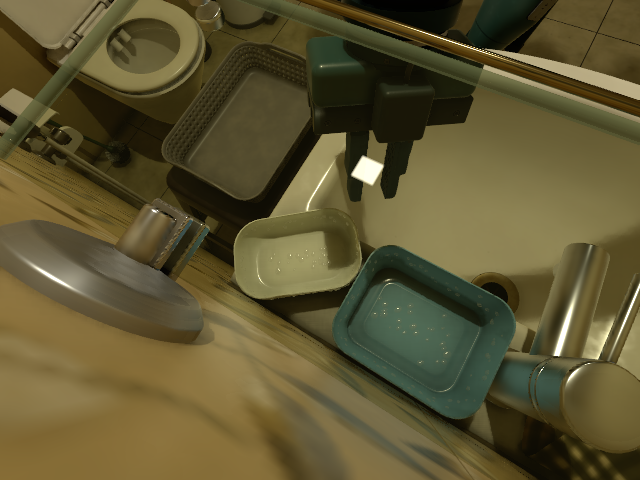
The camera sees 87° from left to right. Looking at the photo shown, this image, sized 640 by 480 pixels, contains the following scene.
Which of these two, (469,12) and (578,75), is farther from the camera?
(469,12)

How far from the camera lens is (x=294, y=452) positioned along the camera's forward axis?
0.238ft

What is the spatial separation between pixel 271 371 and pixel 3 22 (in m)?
1.459

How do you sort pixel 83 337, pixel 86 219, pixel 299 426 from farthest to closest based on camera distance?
pixel 86 219 > pixel 299 426 > pixel 83 337

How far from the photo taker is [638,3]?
1.344 metres

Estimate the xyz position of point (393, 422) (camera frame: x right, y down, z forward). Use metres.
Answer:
(0.036, 0.090, 0.167)

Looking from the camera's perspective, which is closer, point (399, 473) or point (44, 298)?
point (44, 298)

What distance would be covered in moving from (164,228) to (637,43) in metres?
1.890

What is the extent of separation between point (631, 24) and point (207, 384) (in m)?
1.963

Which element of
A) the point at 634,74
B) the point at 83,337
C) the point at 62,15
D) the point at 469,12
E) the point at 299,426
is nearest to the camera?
the point at 83,337

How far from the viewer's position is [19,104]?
36.77 inches

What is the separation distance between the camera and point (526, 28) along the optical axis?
25.99 inches

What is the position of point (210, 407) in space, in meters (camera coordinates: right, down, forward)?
(-0.023, 0.035, 0.070)

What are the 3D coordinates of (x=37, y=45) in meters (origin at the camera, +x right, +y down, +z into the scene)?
(-0.923, -0.636, 1.108)

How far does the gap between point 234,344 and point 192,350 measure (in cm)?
3.7

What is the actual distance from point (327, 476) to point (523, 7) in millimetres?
809

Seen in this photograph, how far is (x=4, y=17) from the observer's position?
3.307 ft

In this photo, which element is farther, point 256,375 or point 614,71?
point 614,71

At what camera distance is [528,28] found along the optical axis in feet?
2.180

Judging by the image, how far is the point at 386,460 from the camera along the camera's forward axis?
0.338ft

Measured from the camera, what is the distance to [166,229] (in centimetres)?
10.9

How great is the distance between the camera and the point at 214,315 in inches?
6.55

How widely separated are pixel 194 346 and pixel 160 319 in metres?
0.018
